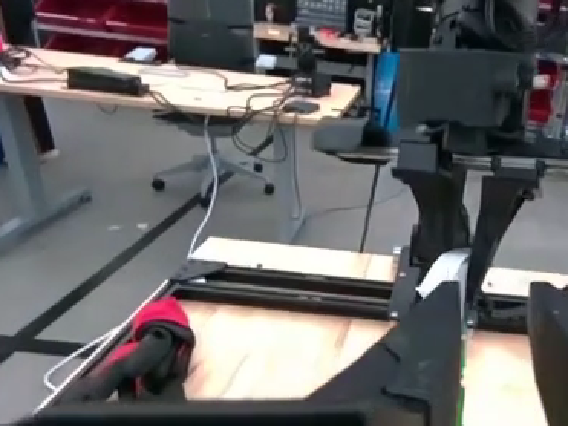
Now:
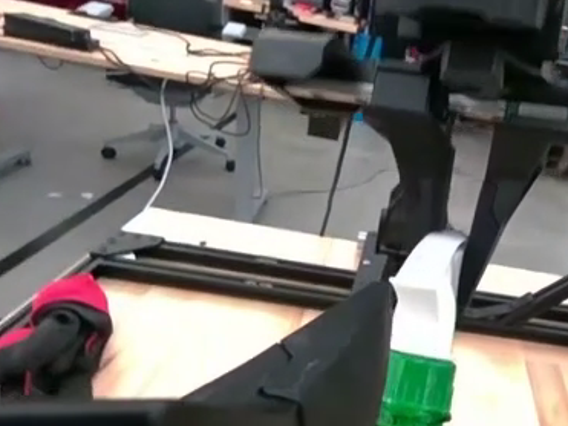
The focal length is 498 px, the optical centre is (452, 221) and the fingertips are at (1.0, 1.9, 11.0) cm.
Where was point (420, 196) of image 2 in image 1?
[434, 226]
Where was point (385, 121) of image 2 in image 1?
[407, 177]
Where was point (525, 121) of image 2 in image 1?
[505, 170]
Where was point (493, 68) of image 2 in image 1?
[477, 141]
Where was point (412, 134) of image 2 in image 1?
[427, 185]
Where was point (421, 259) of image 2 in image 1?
[437, 274]
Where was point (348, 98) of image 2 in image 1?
[379, 158]
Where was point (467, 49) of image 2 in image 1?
[458, 131]
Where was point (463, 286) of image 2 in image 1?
[469, 294]
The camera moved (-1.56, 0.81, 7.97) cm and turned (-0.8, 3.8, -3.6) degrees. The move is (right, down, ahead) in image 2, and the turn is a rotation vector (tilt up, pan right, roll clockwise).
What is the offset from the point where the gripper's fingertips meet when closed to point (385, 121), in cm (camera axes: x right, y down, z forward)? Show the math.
Same point in image 1: (407, 177)
Lens distortion: small
With the camera's turn undone = (407, 177) rotated by (0.8, -3.8, 3.6) degrees = (376, 166)
Shift in y = 166 - 121 = 45 px
Pixels from centre = 166 - 221 = -55 px
Depth = (focal length * move down - pixels from centre * move ahead) / shift = (498 * 0.81 - (-55) * 7.97) / 45 = (403.38 - (-438.35)) / 45 = 841.73 / 45 = 18.7 cm
Right of the camera = (x - centre x) * depth / focal length = (385 - 452) * 18.7 / 498 = -2.5 cm
Down from the camera = (y - centre y) * depth / focal length = (121 - 221) * 18.7 / 498 = -3.8 cm
From the fingertips = (right, down, depth) - fingertips = (-2.5, -3.8, 18.7) - (1.0, 1.9, 11.0) = (-3.5, -5.7, 7.7) cm
Between the fingers? no
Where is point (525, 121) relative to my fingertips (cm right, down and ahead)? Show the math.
Same point in image 1: (505, 170)
Lens distortion: small
With the camera's turn undone = (505, 170) rotated by (0.8, -3.8, 3.6) degrees = (475, 166)
Shift in x = 475 - 525 = -50 px
Pixels from centre = 475 - 452 = 23 px
Depth = (focal length * move right - pixels from centre * move ahead) / shift = (498 * (-1.56) - 23 * 7.97) / (-50) = (-776.88 - 183.31) / (-50) = -960.19 / (-50) = 19.2 cm
Right of the camera = (x - centre x) * depth / focal length = (525 - 452) * 19.2 / 498 = 2.8 cm
Down from the camera = (y - centre y) * depth / focal length = (121 - 221) * 19.2 / 498 = -3.9 cm
From the fingertips = (right, down, depth) - fingertips = (2.8, -3.9, 19.2) - (1.0, 1.9, 11.0) = (1.8, -5.8, 8.2) cm
Between the fingers? no
